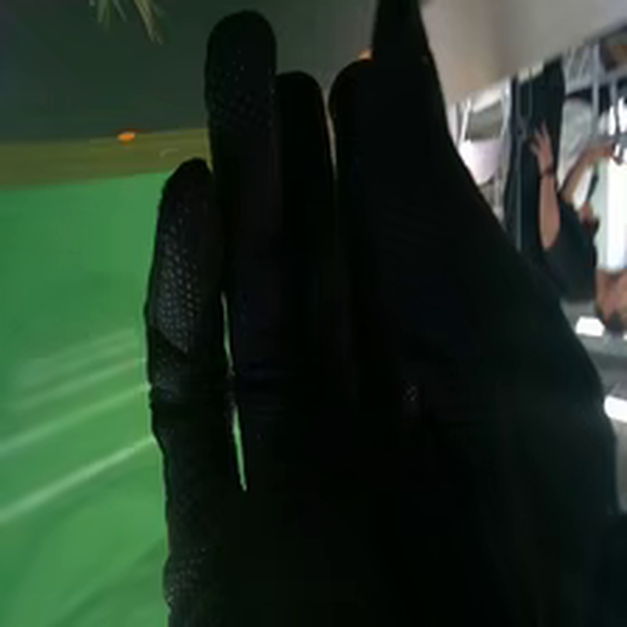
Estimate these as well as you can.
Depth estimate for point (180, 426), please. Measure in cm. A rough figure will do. I'd estimate 9 centimetres.
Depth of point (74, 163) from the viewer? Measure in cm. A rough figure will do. About 29 centimetres from the camera.
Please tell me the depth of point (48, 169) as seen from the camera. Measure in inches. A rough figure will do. Its depth is about 11 inches.
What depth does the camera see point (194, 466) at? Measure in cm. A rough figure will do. 8 centimetres or so.
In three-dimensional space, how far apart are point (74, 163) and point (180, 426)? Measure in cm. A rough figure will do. roughly 30 centimetres
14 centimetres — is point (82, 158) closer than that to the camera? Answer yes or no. no
